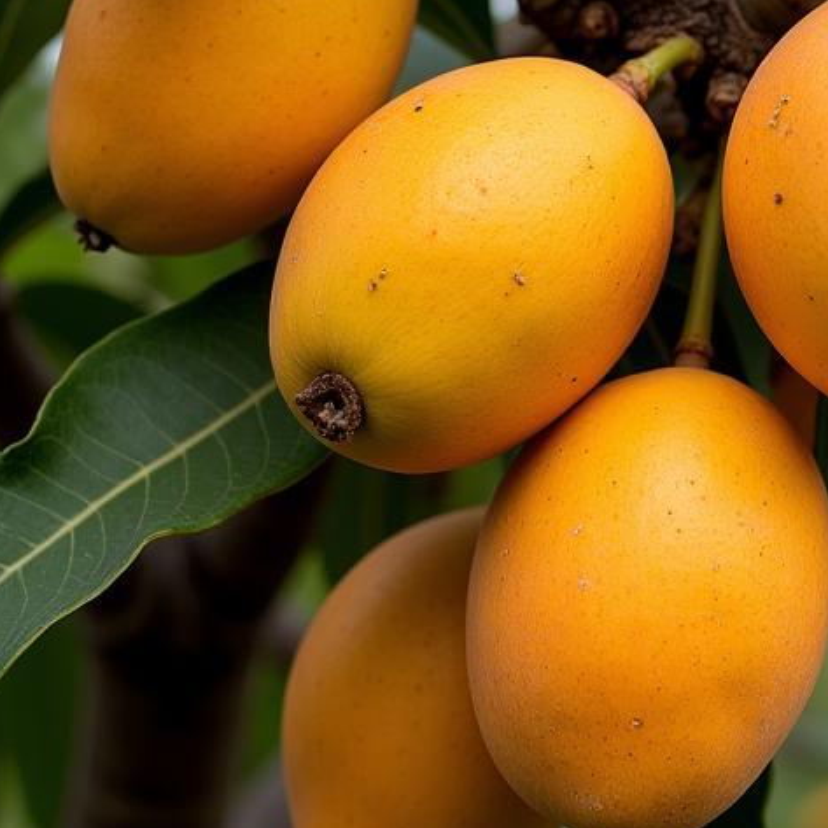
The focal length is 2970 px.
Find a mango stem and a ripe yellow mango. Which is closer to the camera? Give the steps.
Mango stem: pixel (702, 282), depth ~ 54.1 cm
Ripe yellow mango: pixel (650, 606), depth ~ 47.9 cm
Depths: 47.9 < 54.1
Answer: ripe yellow mango
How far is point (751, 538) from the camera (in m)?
0.486
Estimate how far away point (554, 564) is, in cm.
48.3
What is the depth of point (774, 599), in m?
0.488
